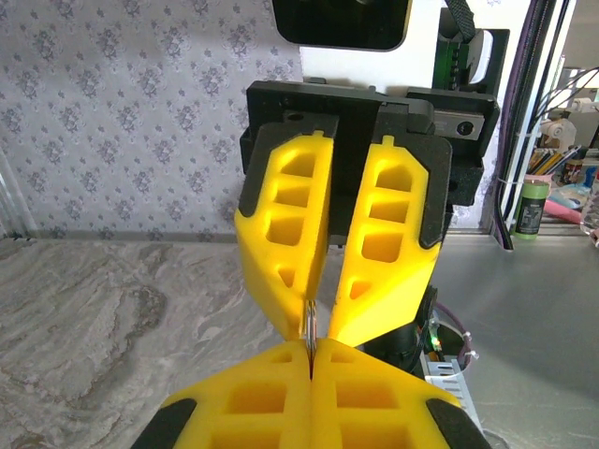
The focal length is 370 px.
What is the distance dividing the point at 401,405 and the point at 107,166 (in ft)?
2.676

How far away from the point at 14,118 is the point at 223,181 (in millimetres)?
419

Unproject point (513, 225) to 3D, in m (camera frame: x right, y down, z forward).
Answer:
(0.406, 0.002, 0.707)

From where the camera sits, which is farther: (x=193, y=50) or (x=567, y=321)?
(x=193, y=50)

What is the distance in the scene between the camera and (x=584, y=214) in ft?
2.434

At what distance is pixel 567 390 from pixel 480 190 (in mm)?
390

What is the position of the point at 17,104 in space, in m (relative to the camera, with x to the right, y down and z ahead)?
(-0.547, -0.231, 0.692)

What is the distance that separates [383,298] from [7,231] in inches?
38.23

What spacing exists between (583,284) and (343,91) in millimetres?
646

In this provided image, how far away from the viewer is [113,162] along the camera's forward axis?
74.1 centimetres

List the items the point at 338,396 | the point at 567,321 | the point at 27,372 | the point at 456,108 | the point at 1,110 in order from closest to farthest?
the point at 338,396 < the point at 456,108 < the point at 27,372 < the point at 567,321 < the point at 1,110

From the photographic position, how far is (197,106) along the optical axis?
0.675 metres

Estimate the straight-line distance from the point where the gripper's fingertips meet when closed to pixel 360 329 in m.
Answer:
0.017

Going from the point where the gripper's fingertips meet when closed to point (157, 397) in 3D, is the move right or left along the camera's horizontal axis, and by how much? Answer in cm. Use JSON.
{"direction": "left", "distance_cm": 17.4}

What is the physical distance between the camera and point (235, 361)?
475 millimetres

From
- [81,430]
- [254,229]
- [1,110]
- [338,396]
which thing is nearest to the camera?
[338,396]

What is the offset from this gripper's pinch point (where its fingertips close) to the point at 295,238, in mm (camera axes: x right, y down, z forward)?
(-4, -31, 19)

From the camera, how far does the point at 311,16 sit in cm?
12.3

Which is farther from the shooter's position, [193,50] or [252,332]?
[193,50]

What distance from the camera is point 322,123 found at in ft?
0.432

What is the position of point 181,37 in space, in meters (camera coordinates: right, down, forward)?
(-0.209, -0.319, 0.620)

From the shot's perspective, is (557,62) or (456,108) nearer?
(456,108)

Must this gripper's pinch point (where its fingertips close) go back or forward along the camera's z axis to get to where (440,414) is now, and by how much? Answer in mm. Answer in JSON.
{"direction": "back", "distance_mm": 34}

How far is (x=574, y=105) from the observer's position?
0.983 metres

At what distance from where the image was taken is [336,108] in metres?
0.138

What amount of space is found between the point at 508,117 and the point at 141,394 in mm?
692

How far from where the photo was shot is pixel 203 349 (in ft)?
1.616
